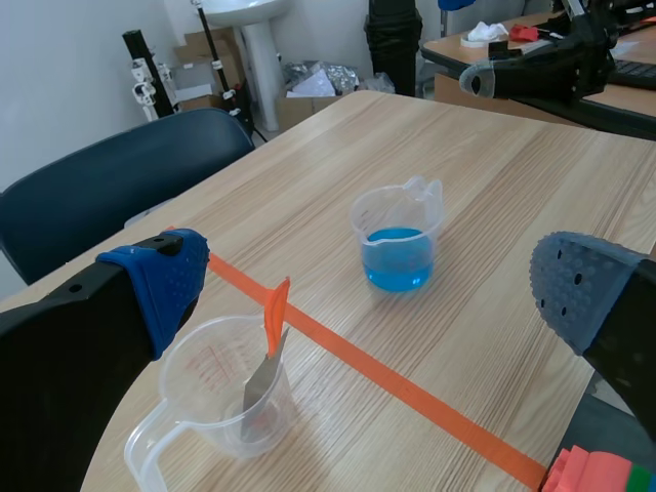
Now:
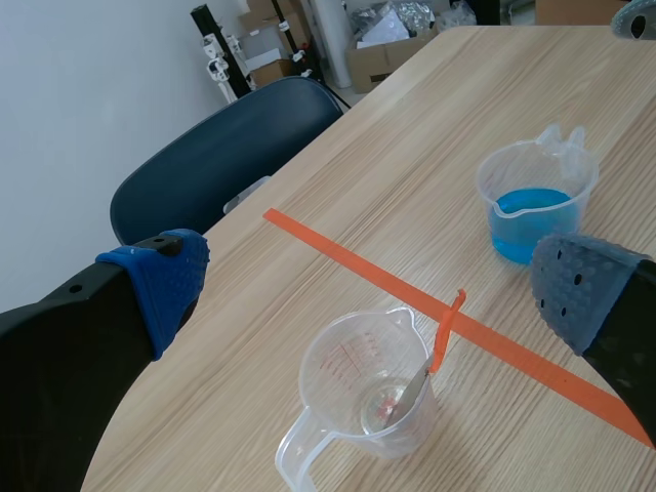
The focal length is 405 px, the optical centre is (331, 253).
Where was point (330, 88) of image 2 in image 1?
[256, 129]
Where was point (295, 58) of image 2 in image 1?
[225, 96]
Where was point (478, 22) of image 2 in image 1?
[395, 92]
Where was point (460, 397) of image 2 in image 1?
[318, 403]
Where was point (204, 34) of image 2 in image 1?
[134, 57]
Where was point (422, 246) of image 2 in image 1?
[306, 271]
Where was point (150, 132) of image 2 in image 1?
[58, 143]
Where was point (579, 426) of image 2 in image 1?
[412, 427]
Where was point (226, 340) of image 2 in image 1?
hidden
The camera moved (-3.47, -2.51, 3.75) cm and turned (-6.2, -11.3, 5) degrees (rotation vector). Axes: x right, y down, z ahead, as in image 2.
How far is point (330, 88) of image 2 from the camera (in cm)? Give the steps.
Match in image 1: (256, 129)
Lens distortion: small
Without the rotation = (256, 129) rotated by (6.2, 11.3, -5) degrees = (323, 86)
Disparity in x = 323 − 330 = -7 px, too small to triangulate
Depth ≈ 238.9 cm
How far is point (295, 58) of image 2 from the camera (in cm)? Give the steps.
Match in image 1: (225, 96)
Lens distortion: small
Without the rotation = (225, 96) rotated by (6.2, 11.3, -5) degrees = (289, 57)
Disparity in x = 289 − 295 = -6 px, too small to triangulate
Depth ≈ 195.9 cm
